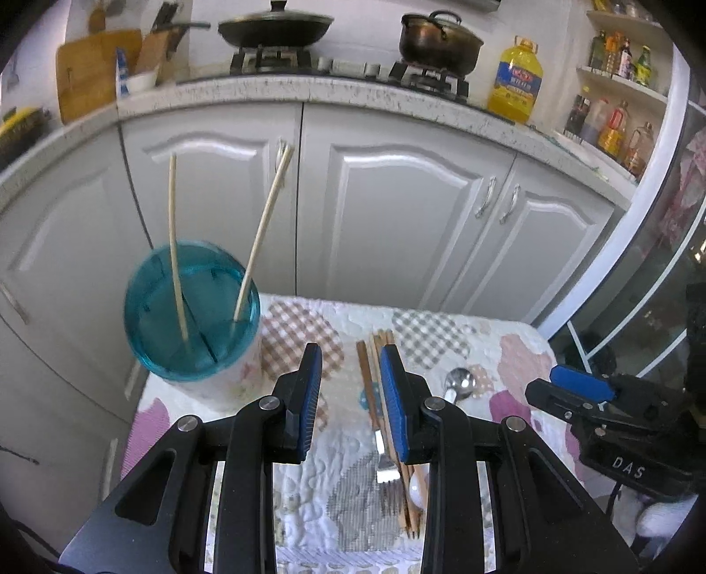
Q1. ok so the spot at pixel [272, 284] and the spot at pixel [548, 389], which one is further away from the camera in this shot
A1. Depth comparison of the spot at pixel [272, 284] and the spot at pixel [548, 389]: the farther is the spot at pixel [272, 284].

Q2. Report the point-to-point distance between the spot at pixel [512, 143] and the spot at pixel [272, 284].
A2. The distance from the spot at pixel [512, 143] to the spot at pixel [272, 284] is 0.701 meters.

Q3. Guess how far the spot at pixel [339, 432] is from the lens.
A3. The spot at pixel [339, 432] appears at a camera distance of 0.256 meters.

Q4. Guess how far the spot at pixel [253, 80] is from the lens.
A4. The spot at pixel [253, 80] is at a depth of 0.344 meters.

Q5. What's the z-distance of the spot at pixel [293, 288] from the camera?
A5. The distance from the camera to the spot at pixel [293, 288] is 0.776 meters.

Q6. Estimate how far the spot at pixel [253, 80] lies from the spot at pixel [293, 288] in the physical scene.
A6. The spot at pixel [253, 80] lies at a distance from the spot at pixel [293, 288] of about 0.562 meters.

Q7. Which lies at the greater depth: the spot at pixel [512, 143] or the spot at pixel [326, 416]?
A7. Checking the spot at pixel [512, 143] against the spot at pixel [326, 416], the farther from the camera turns out to be the spot at pixel [512, 143].

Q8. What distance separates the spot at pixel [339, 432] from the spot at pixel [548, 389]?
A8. The segment joining the spot at pixel [339, 432] and the spot at pixel [548, 389] has a length of 0.205 meters.

